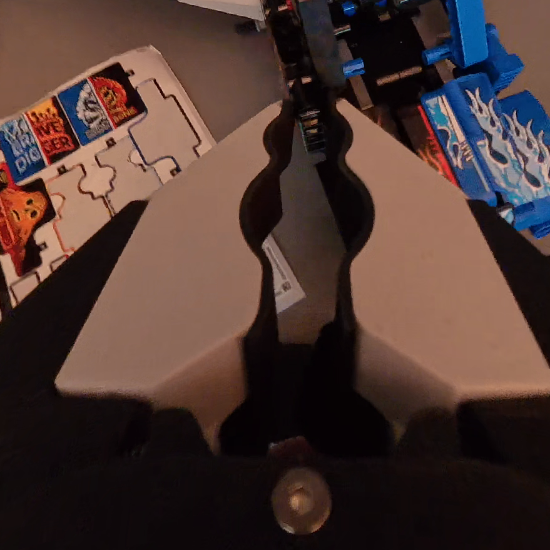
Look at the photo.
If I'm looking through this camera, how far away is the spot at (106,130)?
The camera is separated from the spot at (106,130) by 227mm.
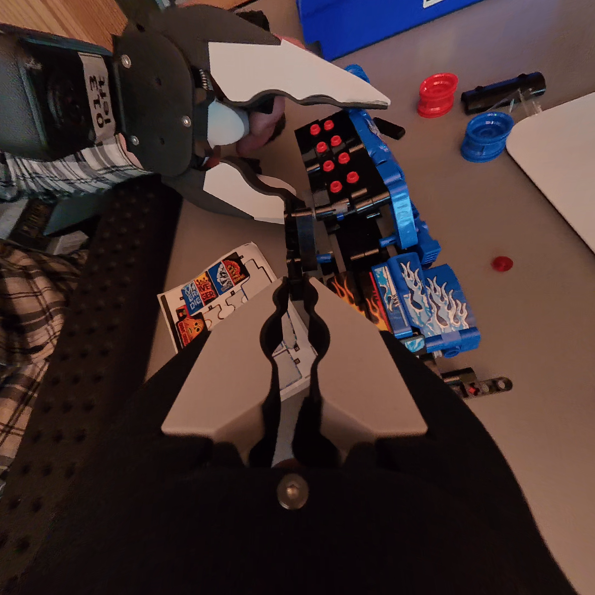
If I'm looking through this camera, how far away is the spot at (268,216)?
The camera is separated from the spot at (268,216) by 192mm.
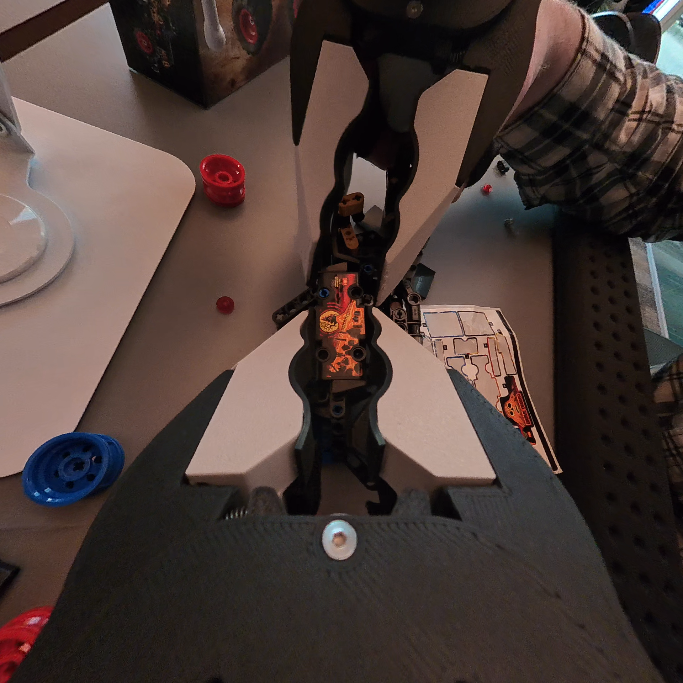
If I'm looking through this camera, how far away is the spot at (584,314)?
The camera is separated from the spot at (584,314) by 272mm.
